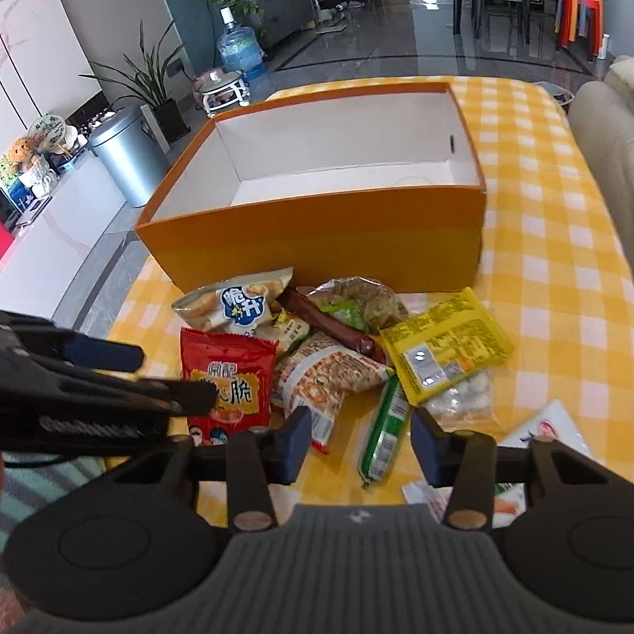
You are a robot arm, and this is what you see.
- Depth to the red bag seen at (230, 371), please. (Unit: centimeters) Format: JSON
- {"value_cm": 24.8}
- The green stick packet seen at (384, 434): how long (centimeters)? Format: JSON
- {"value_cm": 7.7}
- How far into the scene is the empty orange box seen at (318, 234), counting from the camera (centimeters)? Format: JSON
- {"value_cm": 27.0}
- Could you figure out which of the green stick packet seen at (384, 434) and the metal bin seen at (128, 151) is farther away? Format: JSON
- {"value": "metal bin"}
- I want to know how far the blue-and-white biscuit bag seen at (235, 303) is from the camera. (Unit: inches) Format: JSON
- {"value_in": 10.8}
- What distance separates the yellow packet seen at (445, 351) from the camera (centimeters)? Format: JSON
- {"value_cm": 27.1}
